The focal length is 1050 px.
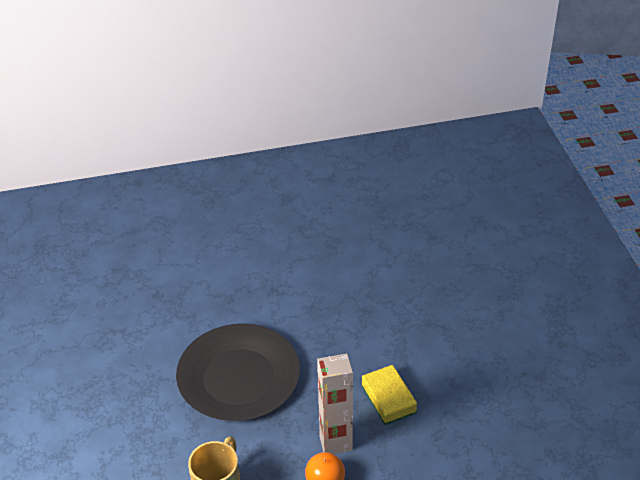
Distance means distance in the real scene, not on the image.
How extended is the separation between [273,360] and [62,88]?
0.718 m

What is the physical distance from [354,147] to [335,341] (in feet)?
1.867

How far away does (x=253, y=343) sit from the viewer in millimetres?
1938

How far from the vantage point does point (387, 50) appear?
224.5cm

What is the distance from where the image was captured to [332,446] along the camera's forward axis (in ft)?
5.759

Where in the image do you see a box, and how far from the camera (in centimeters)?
[335,403], 167.5 centimeters

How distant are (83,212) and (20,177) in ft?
0.550

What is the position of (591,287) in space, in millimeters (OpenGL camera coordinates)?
(526, -92, -2036)

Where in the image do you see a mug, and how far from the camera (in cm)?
(215, 461), 170.3 cm

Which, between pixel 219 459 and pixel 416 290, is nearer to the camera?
pixel 219 459

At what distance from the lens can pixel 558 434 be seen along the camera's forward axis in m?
1.793

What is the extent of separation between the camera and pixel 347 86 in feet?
7.502

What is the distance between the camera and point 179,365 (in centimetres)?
188.8

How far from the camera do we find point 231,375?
189.2 centimetres

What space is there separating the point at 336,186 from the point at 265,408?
614 mm

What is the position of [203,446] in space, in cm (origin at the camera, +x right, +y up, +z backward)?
(-18.5, -32.8, -166.6)

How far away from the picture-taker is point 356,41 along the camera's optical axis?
7.255ft

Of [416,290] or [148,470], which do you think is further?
[416,290]

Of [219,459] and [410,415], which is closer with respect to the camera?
[219,459]
